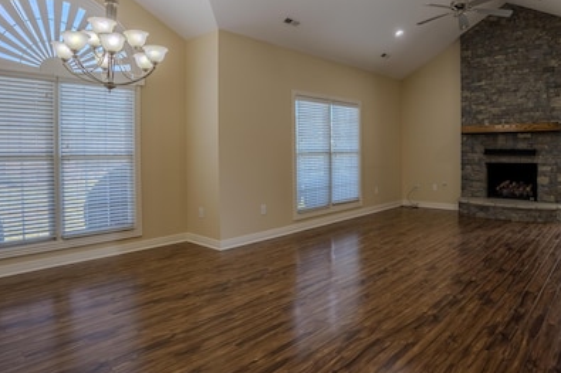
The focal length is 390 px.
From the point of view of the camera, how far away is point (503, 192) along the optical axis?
7.07 meters

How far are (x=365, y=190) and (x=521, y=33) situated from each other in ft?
13.5

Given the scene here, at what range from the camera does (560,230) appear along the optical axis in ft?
18.1

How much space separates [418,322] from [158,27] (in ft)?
16.0

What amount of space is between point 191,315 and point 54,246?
94.8 inches

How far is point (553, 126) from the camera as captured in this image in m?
6.10

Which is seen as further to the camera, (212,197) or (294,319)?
(212,197)

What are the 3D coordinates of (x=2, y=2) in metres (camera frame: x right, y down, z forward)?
(-2.81, -1.92, 4.32)

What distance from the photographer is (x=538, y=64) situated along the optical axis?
20.7 feet

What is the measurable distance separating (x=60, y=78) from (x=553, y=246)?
630 centimetres

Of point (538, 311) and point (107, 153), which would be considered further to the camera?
point (107, 153)

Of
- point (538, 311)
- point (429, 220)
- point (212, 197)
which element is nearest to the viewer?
point (538, 311)

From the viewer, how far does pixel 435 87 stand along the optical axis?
7824 millimetres

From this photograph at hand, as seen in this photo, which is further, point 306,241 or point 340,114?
point 340,114

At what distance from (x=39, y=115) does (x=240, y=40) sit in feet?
8.30

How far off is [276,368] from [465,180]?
628cm

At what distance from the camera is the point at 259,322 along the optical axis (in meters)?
3.09

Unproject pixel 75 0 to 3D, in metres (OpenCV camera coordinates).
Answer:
(-2.32, -2.17, 4.73)

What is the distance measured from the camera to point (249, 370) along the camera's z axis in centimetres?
244

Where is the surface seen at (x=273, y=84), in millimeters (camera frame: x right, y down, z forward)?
(-78, -1554, 5861)

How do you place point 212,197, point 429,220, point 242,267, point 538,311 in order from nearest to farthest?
point 538,311, point 242,267, point 212,197, point 429,220

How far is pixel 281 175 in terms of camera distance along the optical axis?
6.05 meters

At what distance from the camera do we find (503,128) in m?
6.68
